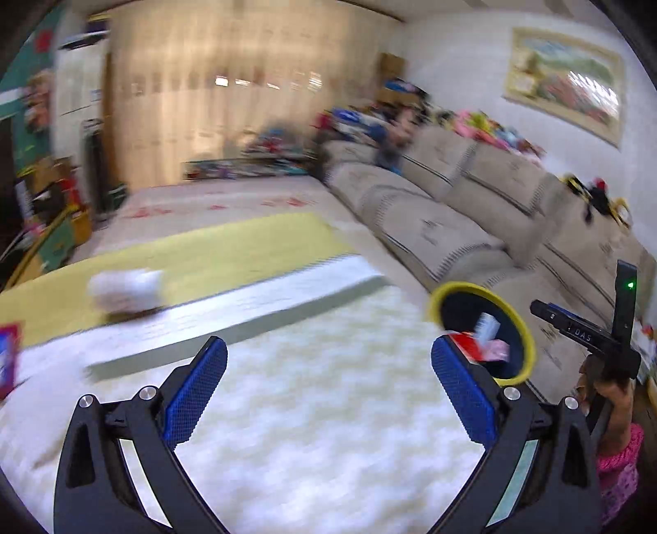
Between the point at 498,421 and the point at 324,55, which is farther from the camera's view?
the point at 324,55

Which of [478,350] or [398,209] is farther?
[398,209]

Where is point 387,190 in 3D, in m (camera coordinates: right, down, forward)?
(0.389, -0.509, 1.514)

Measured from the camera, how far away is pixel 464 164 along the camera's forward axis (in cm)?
150.1

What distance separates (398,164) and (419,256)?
122.3 centimetres

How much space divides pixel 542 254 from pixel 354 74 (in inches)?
99.30

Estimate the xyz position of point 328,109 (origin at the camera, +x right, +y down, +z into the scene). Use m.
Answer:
(0.029, -1.782, 2.370)

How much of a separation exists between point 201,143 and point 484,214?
2.608 metres

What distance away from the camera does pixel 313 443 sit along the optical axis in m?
0.161

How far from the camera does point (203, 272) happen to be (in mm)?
286

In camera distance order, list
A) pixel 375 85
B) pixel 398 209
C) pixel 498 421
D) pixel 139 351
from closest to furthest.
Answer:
pixel 498 421 → pixel 139 351 → pixel 398 209 → pixel 375 85

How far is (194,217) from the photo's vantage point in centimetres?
147.1

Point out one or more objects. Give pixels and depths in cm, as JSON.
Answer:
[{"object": "crumpled white paper ball", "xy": [125, 290], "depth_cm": 19.5}, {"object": "cream zigzag-patterned tablecloth", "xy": [312, 411], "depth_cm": 18.4}, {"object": "yellow-green runner", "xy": [197, 251], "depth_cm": 30.2}]

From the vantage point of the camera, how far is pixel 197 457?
131 mm

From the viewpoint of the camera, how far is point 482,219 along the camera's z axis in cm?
134.5

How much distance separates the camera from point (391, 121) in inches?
84.65

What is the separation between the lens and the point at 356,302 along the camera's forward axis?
0.297 meters

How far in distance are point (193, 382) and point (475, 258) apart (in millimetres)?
1157
